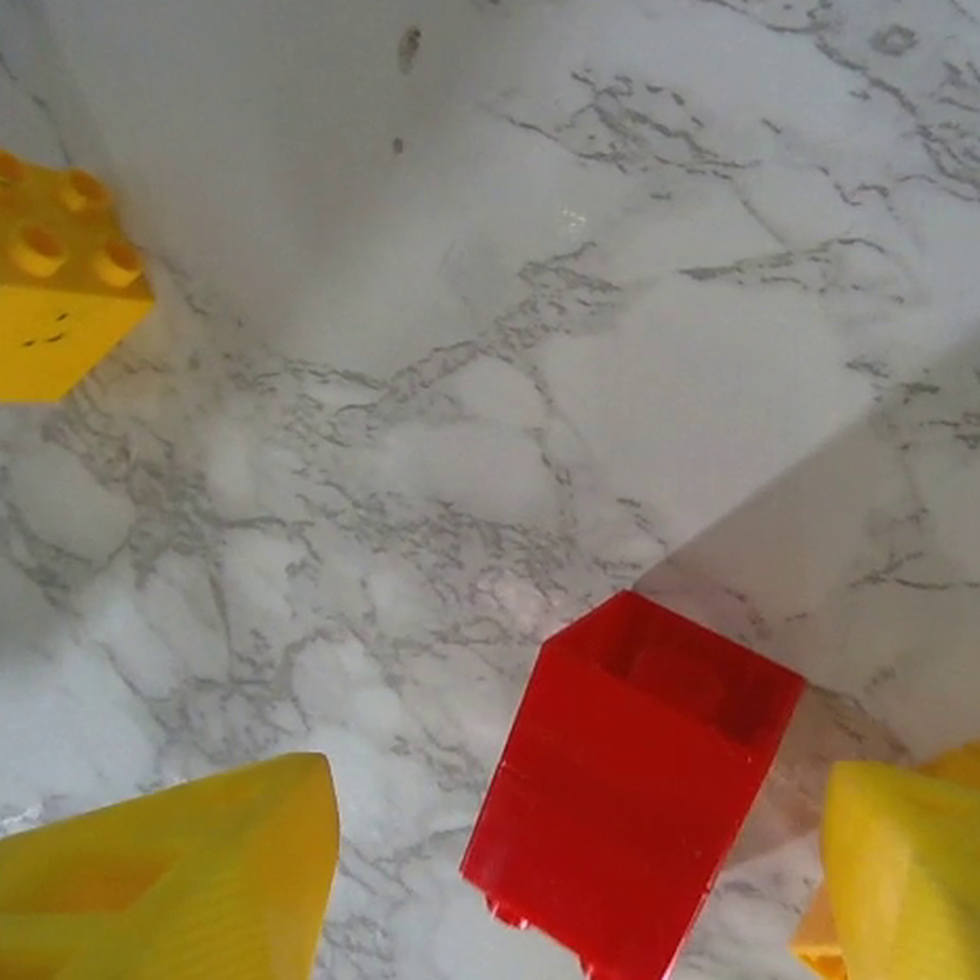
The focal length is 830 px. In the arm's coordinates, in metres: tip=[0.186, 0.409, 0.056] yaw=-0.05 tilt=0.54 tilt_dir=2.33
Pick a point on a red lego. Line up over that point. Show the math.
Red lego: pixel (629, 801)
Where the gripper would land: (616, 764)
Offset right in the picture: about 0.001 m
Offset up in the picture: about -0.005 m
Picture right, in the arm's axes = (cos(yaw), sin(yaw)) = (cos(-0.05), sin(-0.05)) = (0.999, -0.050)
Picture up, in the arm's axes = (-sin(yaw), cos(yaw)) = (0.050, 0.999)
Move = offset right * picture right + offset up * picture up = 0.001 * (0.999, -0.050) + (-0.005) * (0.050, 0.999) = (0.001, -0.005) m
Goal = tip + move = (0.186, 0.409) + (0.001, -0.005) = (0.187, 0.404) m
Distance to move = sqrt(0.001^2 + (-0.005)^2) = 0.005 m
Lined up before moving (within 0.02 m)? 0.005 < 0.02, so yes
